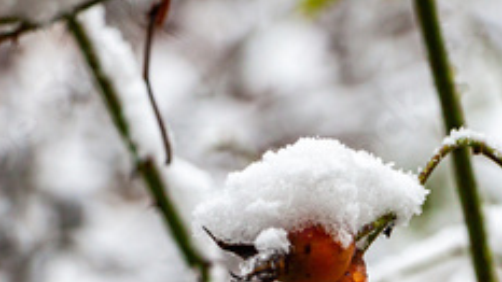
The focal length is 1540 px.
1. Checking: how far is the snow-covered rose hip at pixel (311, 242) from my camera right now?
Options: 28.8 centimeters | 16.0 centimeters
28.8 centimeters
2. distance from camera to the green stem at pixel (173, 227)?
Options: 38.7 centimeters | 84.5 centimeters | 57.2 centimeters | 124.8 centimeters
38.7 centimeters
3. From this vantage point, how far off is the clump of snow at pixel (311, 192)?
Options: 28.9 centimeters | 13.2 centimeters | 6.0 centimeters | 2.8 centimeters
28.9 centimeters
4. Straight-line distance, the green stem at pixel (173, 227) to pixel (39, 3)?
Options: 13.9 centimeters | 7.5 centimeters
7.5 centimeters
